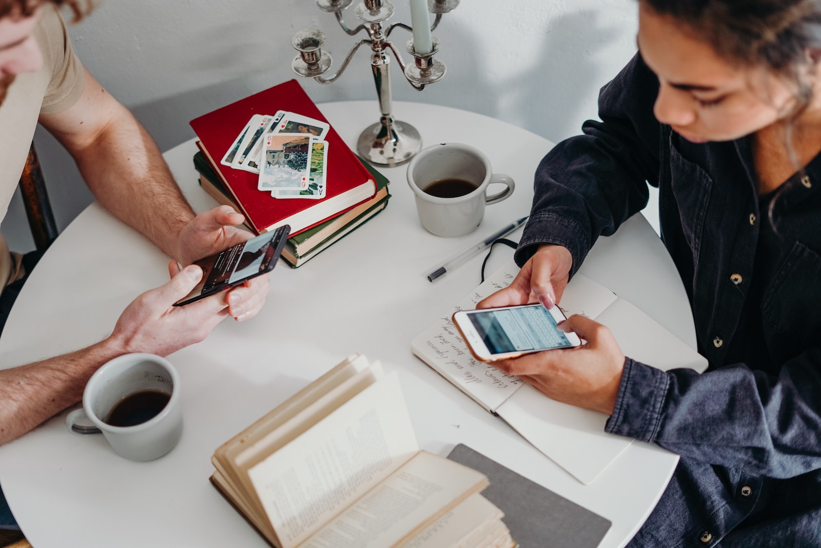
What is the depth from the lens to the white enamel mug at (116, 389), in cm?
88.4
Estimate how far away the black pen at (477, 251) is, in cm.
111.5
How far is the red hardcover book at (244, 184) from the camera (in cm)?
115.1
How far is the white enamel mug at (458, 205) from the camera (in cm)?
111.3
